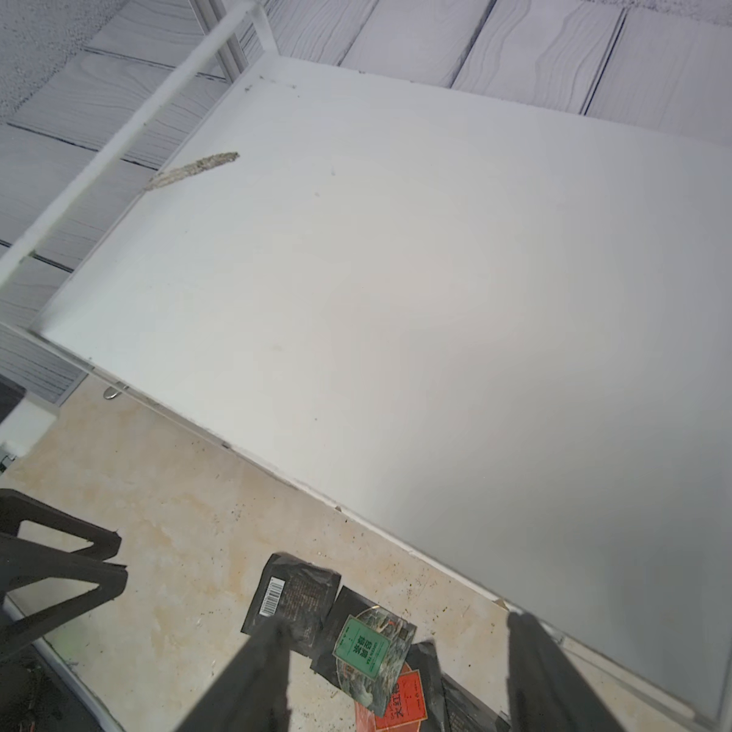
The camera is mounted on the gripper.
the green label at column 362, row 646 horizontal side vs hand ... Left
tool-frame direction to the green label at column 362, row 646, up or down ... Down
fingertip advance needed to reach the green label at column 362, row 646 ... 197 millimetres
